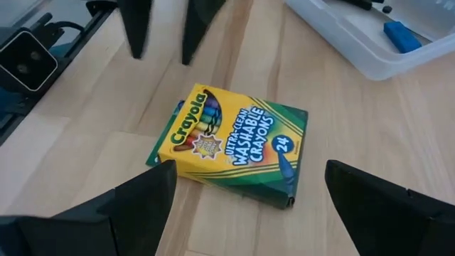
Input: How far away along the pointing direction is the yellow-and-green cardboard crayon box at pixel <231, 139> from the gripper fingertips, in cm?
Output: Around 6.0 centimetres.
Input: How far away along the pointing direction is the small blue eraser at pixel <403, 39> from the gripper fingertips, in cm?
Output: Around 17.0 centimetres.
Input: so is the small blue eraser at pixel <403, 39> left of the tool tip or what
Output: No.
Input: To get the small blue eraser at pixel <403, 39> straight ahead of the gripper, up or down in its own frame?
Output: Up.
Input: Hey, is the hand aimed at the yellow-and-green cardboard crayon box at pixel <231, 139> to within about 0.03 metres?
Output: Yes.
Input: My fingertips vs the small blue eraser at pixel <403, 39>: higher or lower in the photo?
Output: Lower.
